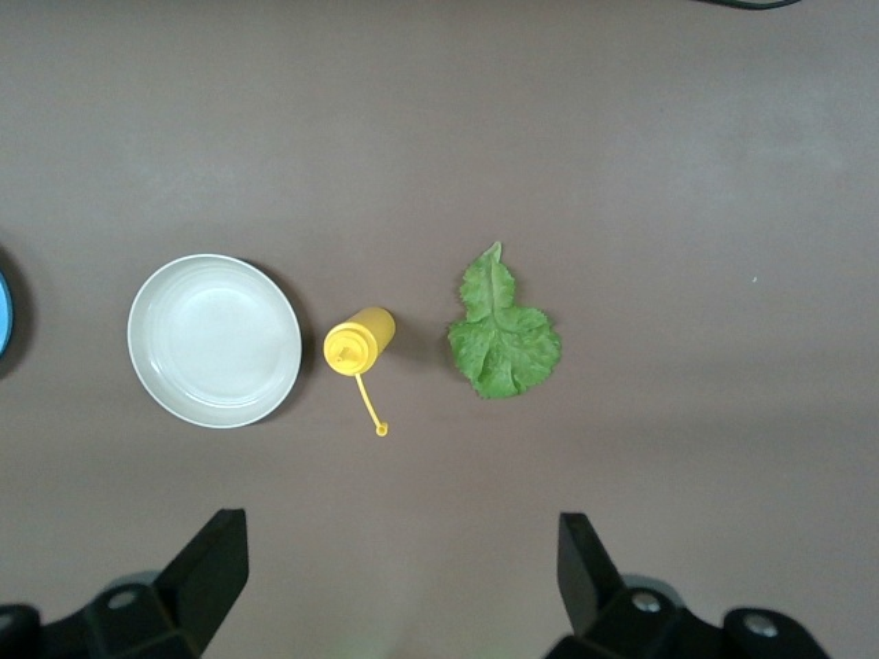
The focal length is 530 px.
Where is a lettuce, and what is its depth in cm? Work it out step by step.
Location: (503, 337)
Opposite edges: (461, 279), (530, 386)
Size in the image = √((530 − 461)² + (386 − 279)²) = 127 px
Actual size ≈ 14.2 cm
Distance from the camera = focal length × actual size ÷ size in the image = 530 × 14.2 ÷ 127 = 59.3 cm
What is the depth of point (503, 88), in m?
0.553
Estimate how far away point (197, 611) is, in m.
0.119
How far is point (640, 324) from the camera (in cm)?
58.9
